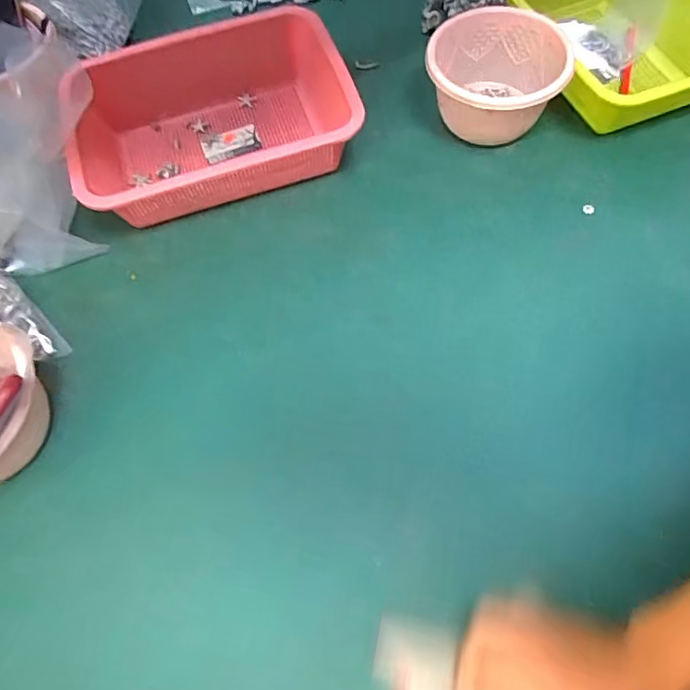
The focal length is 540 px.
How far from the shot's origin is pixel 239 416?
0.508m

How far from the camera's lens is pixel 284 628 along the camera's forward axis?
43.5cm

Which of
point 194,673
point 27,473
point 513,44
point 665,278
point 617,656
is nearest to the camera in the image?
point 617,656

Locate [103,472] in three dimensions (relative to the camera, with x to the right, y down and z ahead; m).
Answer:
(-0.216, 0.114, 0.486)

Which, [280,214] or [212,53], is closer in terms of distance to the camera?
[280,214]

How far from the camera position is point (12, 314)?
1.777ft

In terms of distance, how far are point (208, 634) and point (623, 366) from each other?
0.430 meters

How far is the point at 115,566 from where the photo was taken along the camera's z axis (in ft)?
1.492

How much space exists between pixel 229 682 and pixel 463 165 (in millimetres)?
555

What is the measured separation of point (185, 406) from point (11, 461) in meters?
0.147

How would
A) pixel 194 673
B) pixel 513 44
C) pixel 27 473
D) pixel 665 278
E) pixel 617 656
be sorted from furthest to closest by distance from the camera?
pixel 513 44 > pixel 665 278 > pixel 27 473 > pixel 194 673 > pixel 617 656

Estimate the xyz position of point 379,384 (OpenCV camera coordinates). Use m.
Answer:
(0.032, 0.038, 0.520)

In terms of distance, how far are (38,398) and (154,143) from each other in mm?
348

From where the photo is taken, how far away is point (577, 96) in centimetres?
62.2

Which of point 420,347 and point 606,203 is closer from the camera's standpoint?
point 420,347

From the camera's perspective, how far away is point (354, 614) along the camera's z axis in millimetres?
439

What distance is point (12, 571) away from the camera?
0.450 metres

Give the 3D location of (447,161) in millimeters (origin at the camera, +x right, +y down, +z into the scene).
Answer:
(119, -213, 629)

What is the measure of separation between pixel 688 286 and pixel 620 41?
1.183 ft

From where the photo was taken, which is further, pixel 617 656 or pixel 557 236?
pixel 557 236

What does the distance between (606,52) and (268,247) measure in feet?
1.608

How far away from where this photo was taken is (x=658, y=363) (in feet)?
1.664

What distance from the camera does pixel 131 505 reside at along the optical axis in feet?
1.564
